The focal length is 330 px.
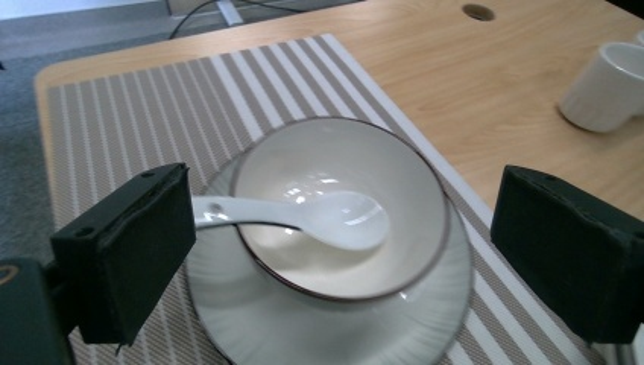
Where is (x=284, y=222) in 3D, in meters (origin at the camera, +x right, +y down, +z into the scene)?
(-0.019, 0.022, 0.173)

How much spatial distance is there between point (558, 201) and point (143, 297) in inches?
3.67

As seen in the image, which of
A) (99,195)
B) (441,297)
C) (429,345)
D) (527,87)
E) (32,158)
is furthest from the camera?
(32,158)

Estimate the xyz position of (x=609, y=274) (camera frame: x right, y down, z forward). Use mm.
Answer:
(54, 17, 61)

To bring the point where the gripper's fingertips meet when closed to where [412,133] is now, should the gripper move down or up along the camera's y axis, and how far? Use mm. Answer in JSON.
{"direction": "up", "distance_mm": 53}

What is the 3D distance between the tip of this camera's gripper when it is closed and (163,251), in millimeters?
60

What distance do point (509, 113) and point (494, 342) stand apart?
0.240m

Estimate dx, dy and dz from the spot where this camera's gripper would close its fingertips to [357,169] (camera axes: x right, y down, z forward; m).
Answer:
(0.014, -0.015, 0.104)

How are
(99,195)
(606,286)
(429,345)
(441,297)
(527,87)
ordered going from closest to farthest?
1. (606,286)
2. (429,345)
3. (441,297)
4. (99,195)
5. (527,87)

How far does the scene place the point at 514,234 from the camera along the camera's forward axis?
0.086m

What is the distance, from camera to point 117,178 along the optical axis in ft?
0.827

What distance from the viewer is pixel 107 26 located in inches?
54.57

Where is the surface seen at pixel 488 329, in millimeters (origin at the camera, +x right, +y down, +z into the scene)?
(109, 96, 212)

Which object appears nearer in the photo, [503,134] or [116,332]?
[116,332]

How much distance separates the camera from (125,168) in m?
0.258

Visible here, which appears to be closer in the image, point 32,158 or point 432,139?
point 432,139

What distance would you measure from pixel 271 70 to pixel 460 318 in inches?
11.28

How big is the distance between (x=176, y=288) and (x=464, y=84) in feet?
1.141

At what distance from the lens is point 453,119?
1.084ft

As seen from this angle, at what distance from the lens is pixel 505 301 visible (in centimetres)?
22.4

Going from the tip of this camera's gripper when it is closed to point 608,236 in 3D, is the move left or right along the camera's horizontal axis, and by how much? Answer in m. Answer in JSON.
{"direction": "right", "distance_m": 0.043}

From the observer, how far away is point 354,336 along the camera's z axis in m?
0.197

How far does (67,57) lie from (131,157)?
53.76 inches

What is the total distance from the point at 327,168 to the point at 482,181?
152 millimetres

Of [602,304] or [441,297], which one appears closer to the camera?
[602,304]

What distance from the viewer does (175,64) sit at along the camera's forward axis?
1.114 feet

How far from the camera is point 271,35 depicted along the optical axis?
387 mm
